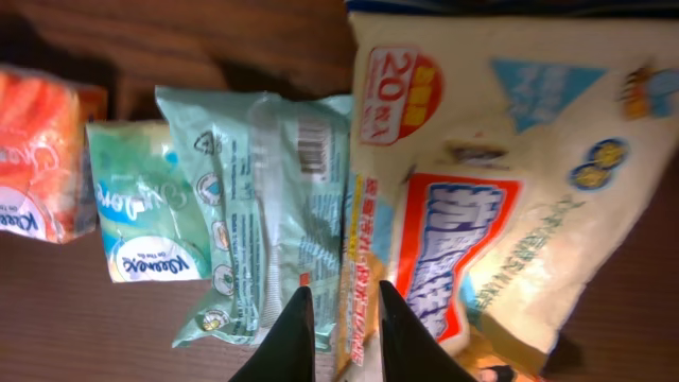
What two moves in the plane normal to the approach direction would put the TCP in line with the teal packet @ <262, 143> in inches?
left: 1.1 / up: 1.2
how far is the barcode @ <314, 131> off the gripper centerline, left or right in inches?
left: 0.4
The teal packet @ <262, 143> — how far ahead of the fingertips along the approach axis in inches? Digits only.
2.3
In the direction the gripper is pointing, how far off is the barcode @ <314, 131> in inches? Digits only.
2.9
